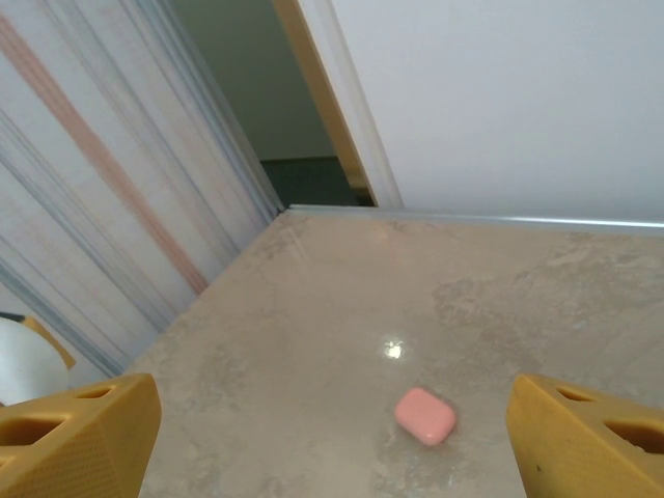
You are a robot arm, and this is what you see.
Operator: Judging by the image, how wide do you think the pink case is (inches)?
Robot: Approximately 2.2in.
Operator: Camera distance of the pink case (inches)?
Robot: Approximately 15.8in.
